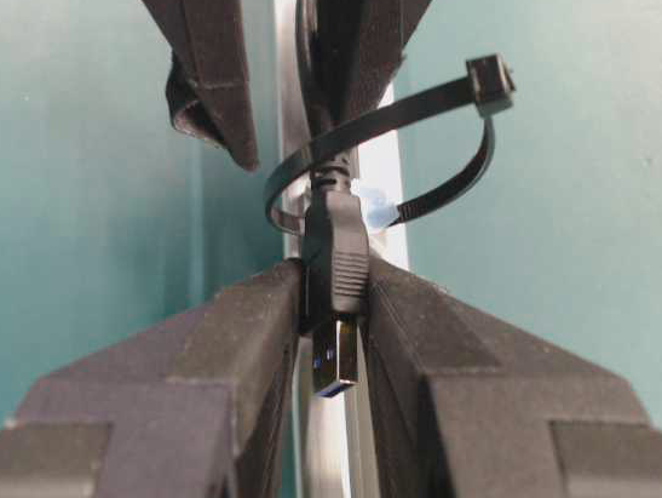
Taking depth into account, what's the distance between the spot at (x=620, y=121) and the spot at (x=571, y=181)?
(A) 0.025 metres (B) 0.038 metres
A
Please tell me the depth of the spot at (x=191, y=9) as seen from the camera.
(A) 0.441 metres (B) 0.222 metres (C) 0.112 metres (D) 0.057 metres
C
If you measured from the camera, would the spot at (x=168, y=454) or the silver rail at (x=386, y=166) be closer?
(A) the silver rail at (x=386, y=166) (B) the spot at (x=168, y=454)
B
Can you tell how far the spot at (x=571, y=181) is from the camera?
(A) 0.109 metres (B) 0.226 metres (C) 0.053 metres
B
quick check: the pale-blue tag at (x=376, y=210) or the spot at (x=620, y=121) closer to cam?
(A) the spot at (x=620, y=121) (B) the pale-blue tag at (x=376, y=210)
B
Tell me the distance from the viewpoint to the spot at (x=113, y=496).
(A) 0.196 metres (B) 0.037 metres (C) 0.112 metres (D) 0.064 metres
D
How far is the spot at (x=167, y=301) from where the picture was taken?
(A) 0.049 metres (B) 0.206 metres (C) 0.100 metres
B
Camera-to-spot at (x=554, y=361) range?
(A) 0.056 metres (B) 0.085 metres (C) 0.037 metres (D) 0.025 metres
B
